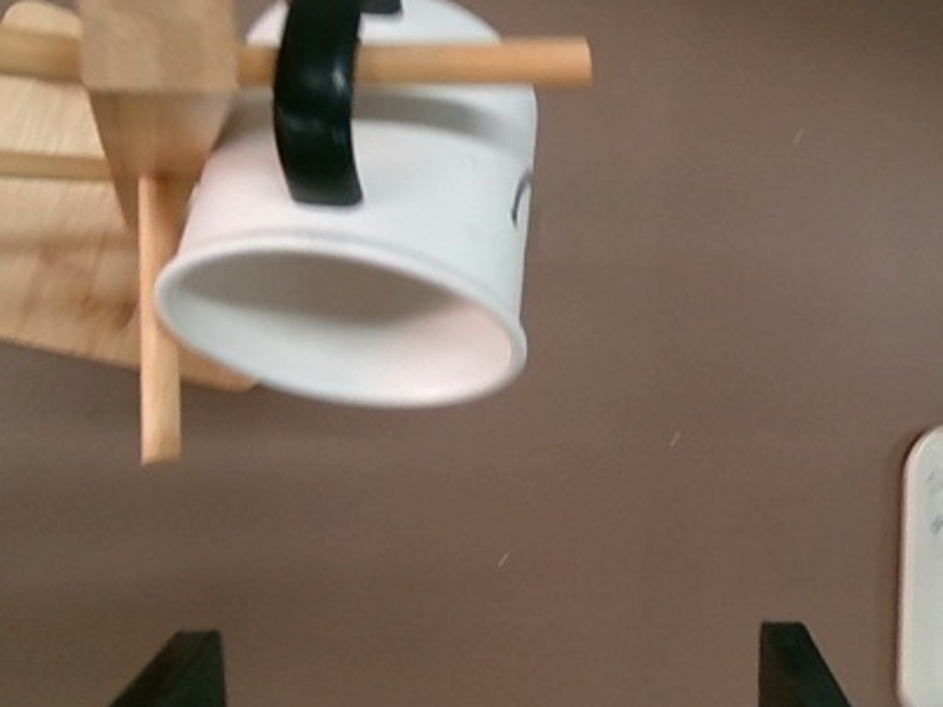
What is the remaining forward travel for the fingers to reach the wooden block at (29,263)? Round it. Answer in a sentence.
To be level with the wooden block at (29,263), the gripper must still advance 27 cm.
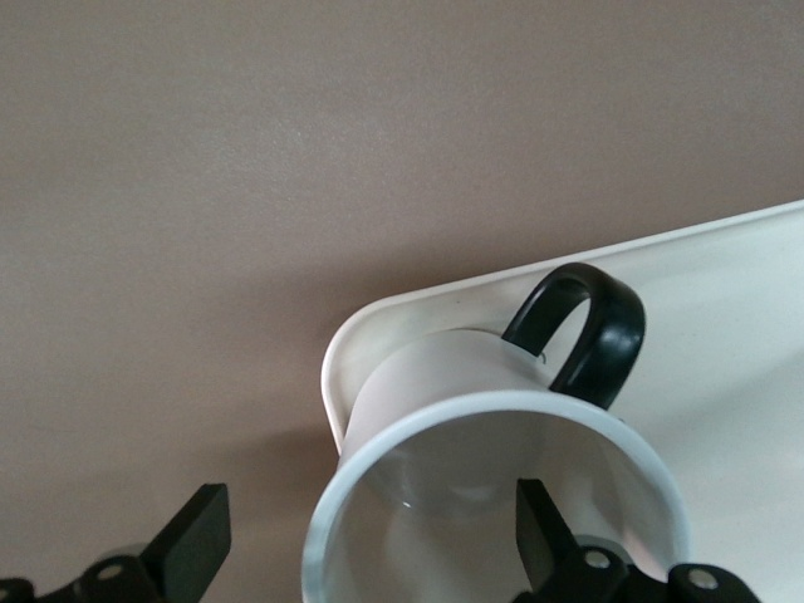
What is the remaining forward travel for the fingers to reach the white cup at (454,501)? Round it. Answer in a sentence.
To be level with the white cup at (454,501), the gripper must still advance 4 cm.
